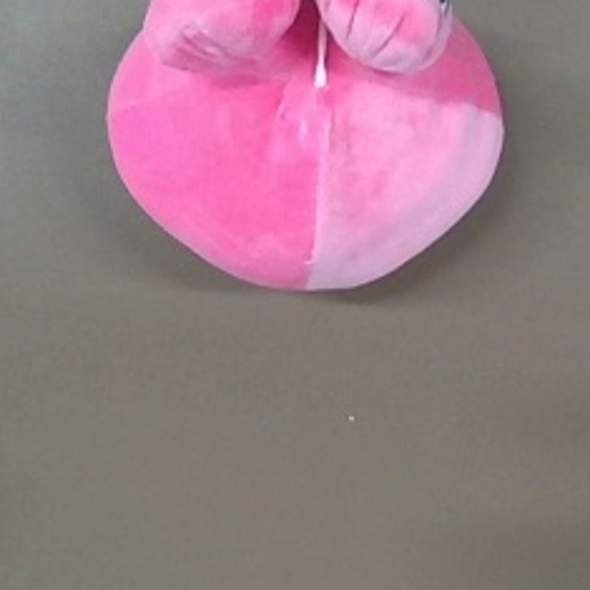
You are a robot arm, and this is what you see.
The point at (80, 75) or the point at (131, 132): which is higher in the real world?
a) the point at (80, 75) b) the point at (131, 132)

b

